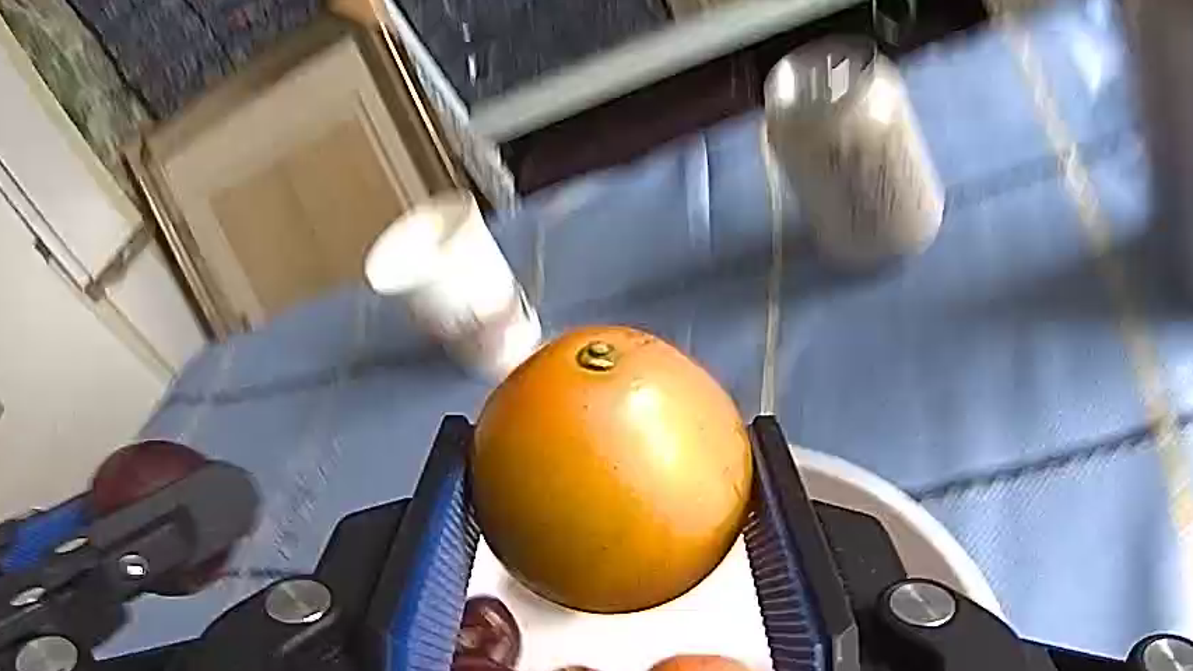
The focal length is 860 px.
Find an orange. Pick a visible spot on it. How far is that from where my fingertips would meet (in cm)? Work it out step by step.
Where the fingertips would meet: pixel (621, 461), depth: about 12.9 cm
Orange: pixel (611, 446), depth: about 9.9 cm
Forward = object depth - fingertip depth = 9.9 - 12.9 = -3.0 cm
Right of the fingertips: about -0.1 cm
Down from the fingertips: about -1.0 cm
Total distance = sqrt(forward^2 + right^2 + down^2) = sqrt((-3.0)^2 + (-0.1)^2 + (-1.0)^2) = 3.2 cm
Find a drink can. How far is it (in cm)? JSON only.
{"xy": [845, 137], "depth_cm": 34.9}
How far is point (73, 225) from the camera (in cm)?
138.2
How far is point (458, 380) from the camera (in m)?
0.49
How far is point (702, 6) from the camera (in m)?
1.28
